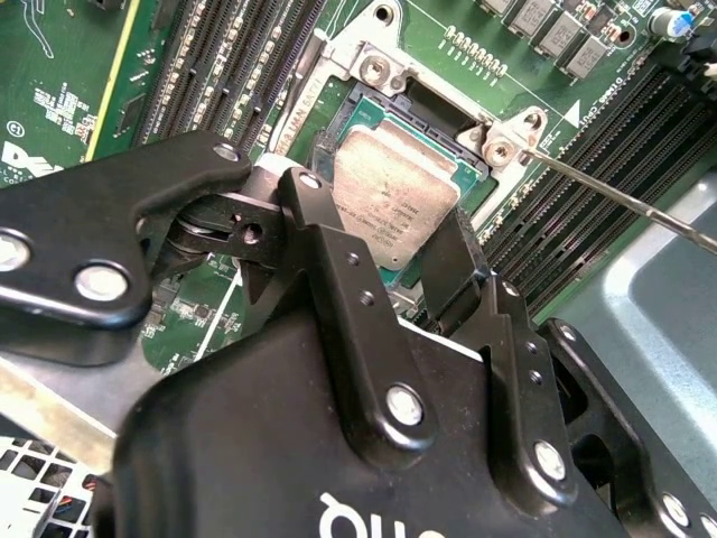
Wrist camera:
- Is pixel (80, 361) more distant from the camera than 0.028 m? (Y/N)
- Y.
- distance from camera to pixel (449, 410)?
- About 0.078 m.
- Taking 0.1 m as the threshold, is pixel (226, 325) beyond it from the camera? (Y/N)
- Y.
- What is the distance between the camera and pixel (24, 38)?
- About 0.127 m.
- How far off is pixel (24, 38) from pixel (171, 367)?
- About 0.134 m.
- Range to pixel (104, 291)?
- About 0.060 m.
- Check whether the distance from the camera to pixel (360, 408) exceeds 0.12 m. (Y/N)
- N.
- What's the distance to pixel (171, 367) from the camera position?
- About 0.200 m.
